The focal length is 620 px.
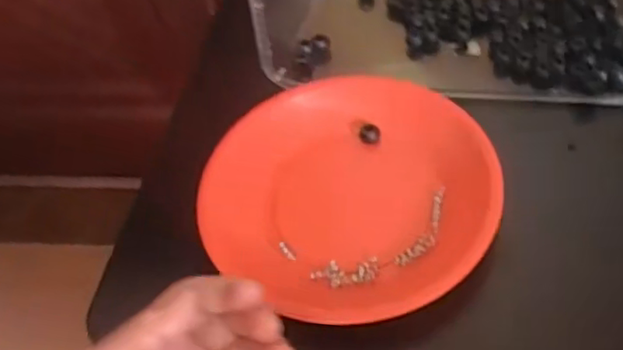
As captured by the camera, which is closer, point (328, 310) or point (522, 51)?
point (328, 310)

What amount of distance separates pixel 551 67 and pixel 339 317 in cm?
25.5

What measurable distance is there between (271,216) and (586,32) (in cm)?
28.8

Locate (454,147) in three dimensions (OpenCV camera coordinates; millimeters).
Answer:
(102, -19, 432)

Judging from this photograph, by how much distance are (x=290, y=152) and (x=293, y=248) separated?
0.073m

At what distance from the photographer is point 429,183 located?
43.8cm

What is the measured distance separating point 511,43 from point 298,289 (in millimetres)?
262

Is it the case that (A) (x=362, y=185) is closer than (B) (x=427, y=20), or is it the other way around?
(A) (x=362, y=185)

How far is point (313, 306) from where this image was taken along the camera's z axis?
14.46 inches

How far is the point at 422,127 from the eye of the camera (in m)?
0.451

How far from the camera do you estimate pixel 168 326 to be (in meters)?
0.286

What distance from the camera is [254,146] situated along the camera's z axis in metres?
0.444

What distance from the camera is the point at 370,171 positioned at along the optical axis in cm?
45.2

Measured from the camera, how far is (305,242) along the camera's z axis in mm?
422

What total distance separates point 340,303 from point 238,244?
0.266 feet

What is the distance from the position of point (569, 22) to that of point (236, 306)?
0.357m

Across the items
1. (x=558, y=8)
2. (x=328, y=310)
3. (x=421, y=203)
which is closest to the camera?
(x=328, y=310)

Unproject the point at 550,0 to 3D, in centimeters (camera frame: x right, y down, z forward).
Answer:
(20.2, -14.8, 50.6)

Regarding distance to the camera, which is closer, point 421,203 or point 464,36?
point 421,203

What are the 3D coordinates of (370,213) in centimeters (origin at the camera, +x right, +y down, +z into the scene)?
(4.3, 2.7, 43.8)

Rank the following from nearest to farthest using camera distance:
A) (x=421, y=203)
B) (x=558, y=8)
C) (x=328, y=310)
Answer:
(x=328, y=310), (x=421, y=203), (x=558, y=8)

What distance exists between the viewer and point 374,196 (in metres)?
0.444

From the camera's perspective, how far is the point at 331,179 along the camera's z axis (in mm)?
450
